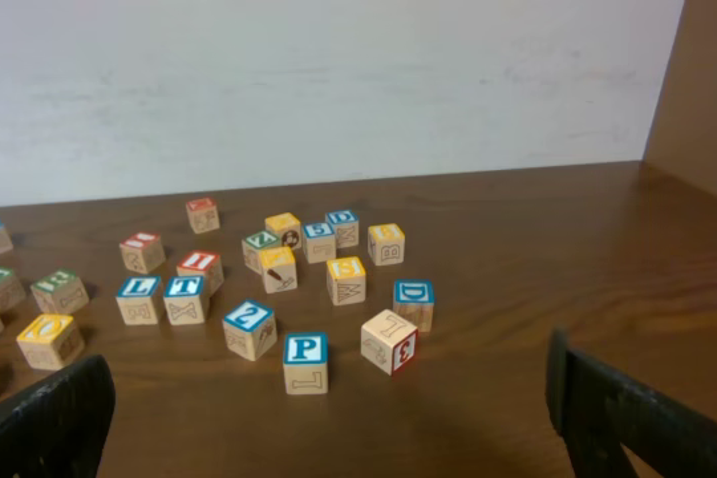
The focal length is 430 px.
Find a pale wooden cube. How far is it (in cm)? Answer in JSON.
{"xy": [248, 323], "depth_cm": 32.5}
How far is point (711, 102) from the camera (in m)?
0.552
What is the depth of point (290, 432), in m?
0.278
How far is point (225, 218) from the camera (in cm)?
54.1
